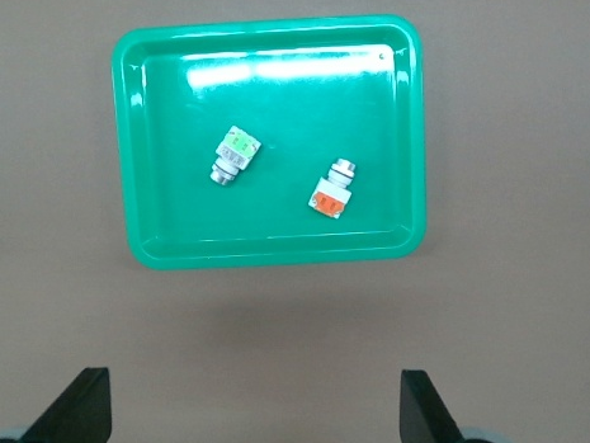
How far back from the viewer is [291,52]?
1.762ft

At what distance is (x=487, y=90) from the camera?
546mm

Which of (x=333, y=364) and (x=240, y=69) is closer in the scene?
(x=240, y=69)

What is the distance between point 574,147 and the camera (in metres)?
0.558

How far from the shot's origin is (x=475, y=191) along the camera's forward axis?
0.567 m

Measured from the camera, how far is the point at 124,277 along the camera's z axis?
584 mm

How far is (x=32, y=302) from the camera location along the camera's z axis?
58.9 cm

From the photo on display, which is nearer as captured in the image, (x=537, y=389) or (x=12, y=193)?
(x=12, y=193)

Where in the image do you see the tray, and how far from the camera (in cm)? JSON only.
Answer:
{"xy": [270, 113], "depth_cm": 54.9}

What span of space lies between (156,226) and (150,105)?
13.8cm

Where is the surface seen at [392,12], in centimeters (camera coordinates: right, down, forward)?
(10.8, -23.1, 53.0)

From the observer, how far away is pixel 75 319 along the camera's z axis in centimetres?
59.3

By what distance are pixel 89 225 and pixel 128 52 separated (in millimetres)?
204

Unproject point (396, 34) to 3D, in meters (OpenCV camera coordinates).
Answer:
(0.108, -0.200, 0.516)

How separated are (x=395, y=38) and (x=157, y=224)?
13.24 inches

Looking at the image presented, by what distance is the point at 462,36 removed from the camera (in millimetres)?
535

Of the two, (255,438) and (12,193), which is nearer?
(12,193)

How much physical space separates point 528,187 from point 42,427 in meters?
0.563
